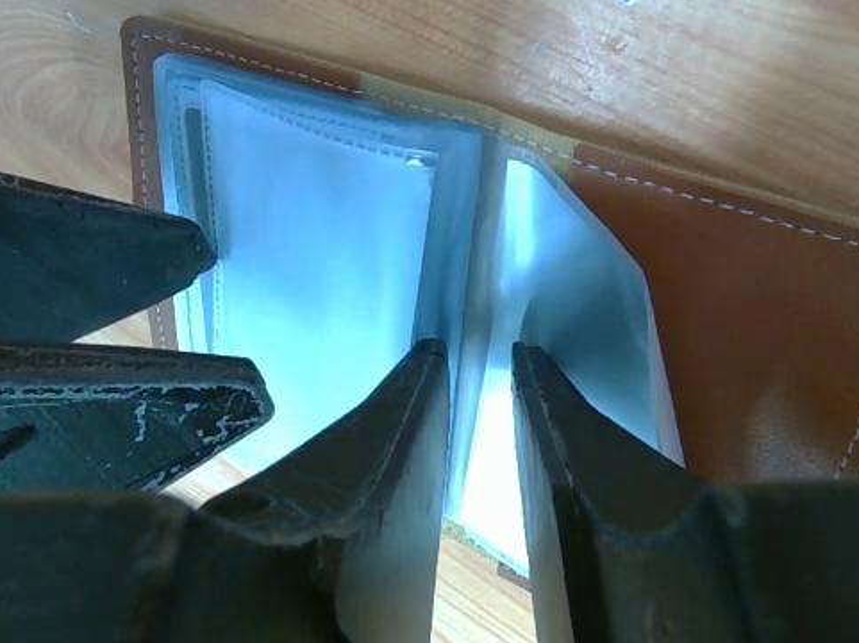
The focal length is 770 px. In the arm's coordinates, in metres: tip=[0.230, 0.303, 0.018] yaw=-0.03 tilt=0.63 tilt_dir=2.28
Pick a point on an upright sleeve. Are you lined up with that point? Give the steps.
Upright sleeve: at (465, 263)
Going straight down, the gripper lands at: (460, 359)
Offset right in the image ≈ 0.001 m
Offset up in the image ≈ 0.021 m
Image right, in the arm's axes = (cos(yaw), sin(yaw)) = (cos(-0.03), sin(-0.03)) = (1.000, -0.030)
Image up, in the arm's axes = (-sin(yaw), cos(yaw)) = (0.030, 1.000)
Move = offset right * image right + offset up * image up = 0.001 * (1.000, -0.030) + 0.021 * (0.030, 1.000) = (0.002, 0.021) m
Goal = tip + move = (0.230, 0.303) + (0.002, 0.021) = (0.232, 0.324) m
Length of the move = sqrt(0.002^2 + 0.021^2) = 0.021 m
Lined up (within 0.02 m)? 0.021 >= 0.02, so no
